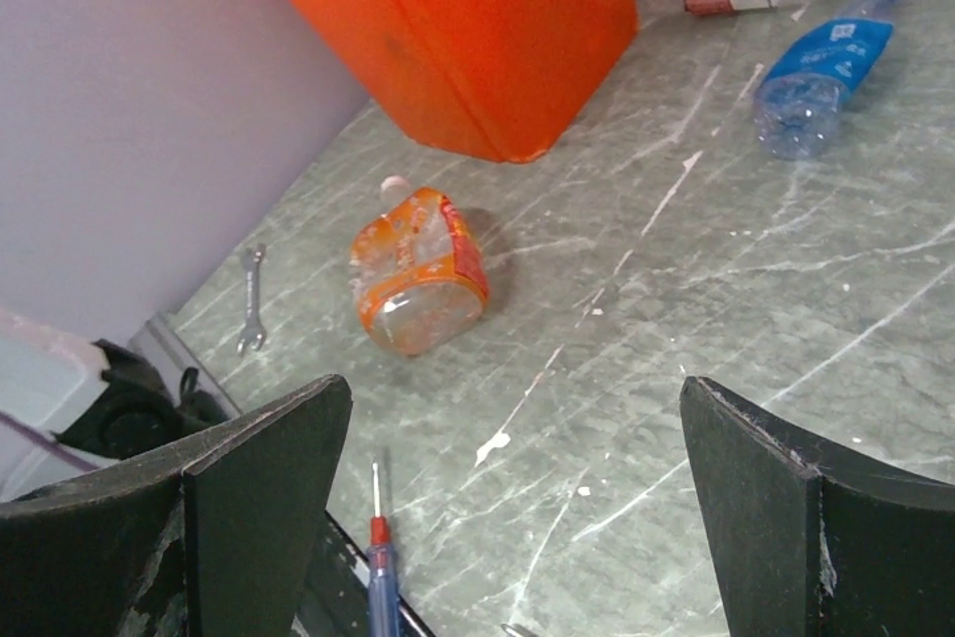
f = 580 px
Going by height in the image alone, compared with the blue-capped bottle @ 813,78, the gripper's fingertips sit lower.
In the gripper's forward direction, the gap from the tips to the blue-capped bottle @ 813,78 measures 34.0 cm.
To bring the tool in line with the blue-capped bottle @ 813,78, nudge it right.
